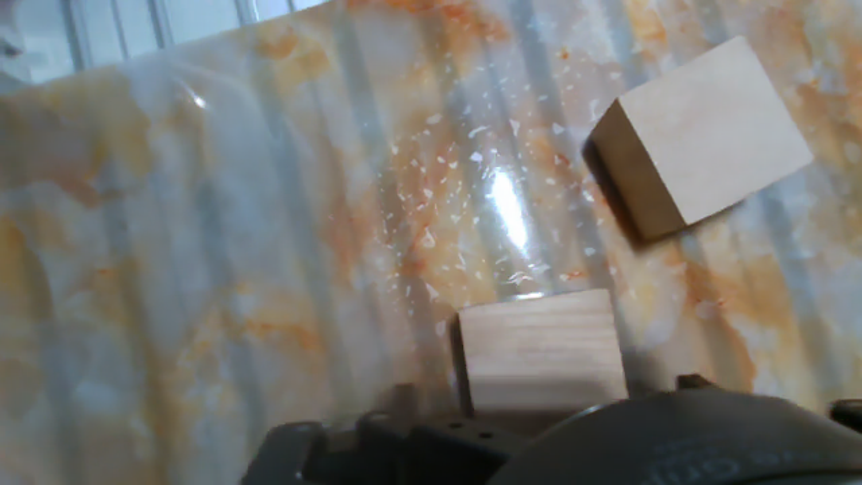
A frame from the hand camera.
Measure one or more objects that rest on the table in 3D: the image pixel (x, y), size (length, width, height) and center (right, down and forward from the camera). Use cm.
- wooden cube: [682, 147]; [5.9, 5.8, 6.2]; [11.2, -4.1, 27.1] cm

